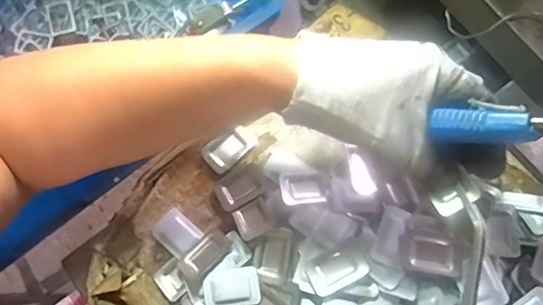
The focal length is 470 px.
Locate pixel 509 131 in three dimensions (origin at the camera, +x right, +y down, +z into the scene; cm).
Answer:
(12.2, -1.1, 24.1)

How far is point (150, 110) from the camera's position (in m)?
0.277

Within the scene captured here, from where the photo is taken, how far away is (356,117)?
0.821 feet

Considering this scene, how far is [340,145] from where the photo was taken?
0.377 metres

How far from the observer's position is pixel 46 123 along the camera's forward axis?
0.276 metres

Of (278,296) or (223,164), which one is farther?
(223,164)

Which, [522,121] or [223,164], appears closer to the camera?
[522,121]

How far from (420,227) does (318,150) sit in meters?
0.099

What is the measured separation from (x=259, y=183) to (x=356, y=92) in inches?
5.77

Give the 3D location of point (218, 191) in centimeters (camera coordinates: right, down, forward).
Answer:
(-4.1, 3.0, 36.7)

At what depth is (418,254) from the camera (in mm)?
317

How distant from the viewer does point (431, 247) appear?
1.047 feet

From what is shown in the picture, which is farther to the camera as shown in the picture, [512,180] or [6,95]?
[512,180]

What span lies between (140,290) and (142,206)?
66 millimetres

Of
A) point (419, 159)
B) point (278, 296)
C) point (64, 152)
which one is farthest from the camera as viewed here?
point (278, 296)

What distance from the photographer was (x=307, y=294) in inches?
12.93

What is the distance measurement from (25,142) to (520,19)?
34.0cm

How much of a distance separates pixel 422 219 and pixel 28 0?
0.620m

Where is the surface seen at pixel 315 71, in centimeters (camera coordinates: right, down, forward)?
(2.3, -4.2, 24.9)

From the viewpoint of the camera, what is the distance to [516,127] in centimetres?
23.7

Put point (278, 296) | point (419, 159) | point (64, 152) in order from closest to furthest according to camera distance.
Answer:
point (419, 159) < point (64, 152) < point (278, 296)

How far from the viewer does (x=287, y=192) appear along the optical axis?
35.9cm

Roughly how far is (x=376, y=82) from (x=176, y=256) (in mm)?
202
